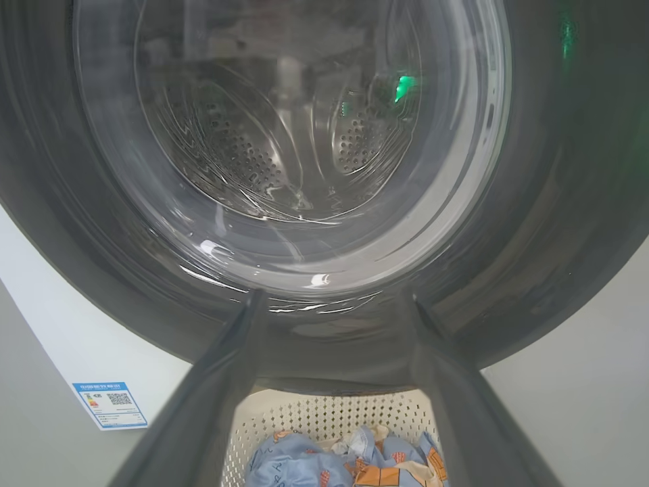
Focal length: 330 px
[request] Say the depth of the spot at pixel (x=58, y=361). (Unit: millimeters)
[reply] 400 millimeters
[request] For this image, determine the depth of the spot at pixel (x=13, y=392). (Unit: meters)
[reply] 0.560 meters
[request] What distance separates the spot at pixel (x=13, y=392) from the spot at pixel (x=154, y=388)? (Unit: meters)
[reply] 0.337 meters
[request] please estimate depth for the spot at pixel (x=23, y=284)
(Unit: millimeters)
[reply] 341 millimeters
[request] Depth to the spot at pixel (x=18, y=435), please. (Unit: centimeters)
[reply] 49.6 centimeters
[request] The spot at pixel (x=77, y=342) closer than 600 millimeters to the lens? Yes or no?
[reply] yes
